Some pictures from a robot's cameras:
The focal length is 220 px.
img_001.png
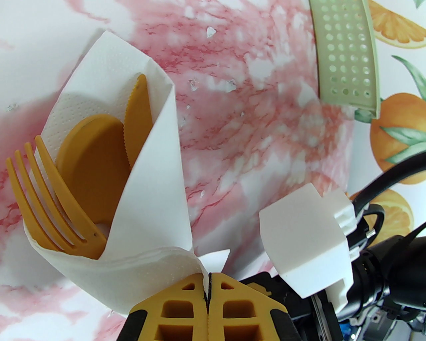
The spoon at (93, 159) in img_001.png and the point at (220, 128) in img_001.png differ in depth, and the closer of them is the spoon at (93, 159) in img_001.png.
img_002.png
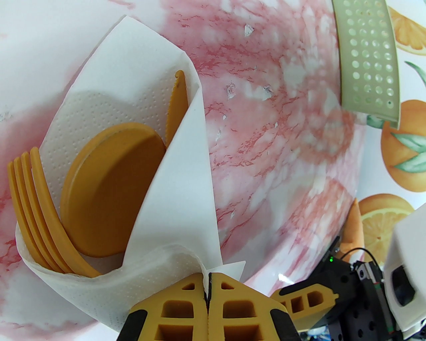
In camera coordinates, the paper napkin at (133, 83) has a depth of 6.7 centimetres.
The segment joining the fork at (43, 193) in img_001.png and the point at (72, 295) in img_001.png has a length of 6.0 centimetres.
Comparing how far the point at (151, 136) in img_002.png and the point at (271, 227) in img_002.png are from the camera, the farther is the point at (271, 227) in img_002.png.
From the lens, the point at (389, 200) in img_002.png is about 50.3 centimetres away.
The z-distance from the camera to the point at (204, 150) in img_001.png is 13.3 centimetres.
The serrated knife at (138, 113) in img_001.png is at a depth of 9.3 centimetres.
